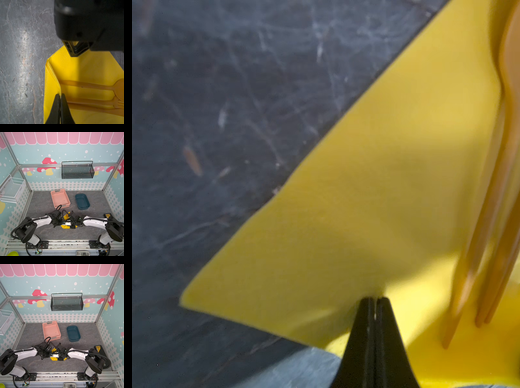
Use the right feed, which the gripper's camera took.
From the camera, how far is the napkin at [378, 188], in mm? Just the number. 76
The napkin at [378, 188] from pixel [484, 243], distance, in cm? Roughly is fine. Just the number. 7
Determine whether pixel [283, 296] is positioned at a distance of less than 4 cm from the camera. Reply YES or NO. NO
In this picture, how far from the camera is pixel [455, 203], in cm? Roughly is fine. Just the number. 9
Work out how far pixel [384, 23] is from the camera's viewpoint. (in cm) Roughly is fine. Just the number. 6
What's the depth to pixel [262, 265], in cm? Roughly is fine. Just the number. 8
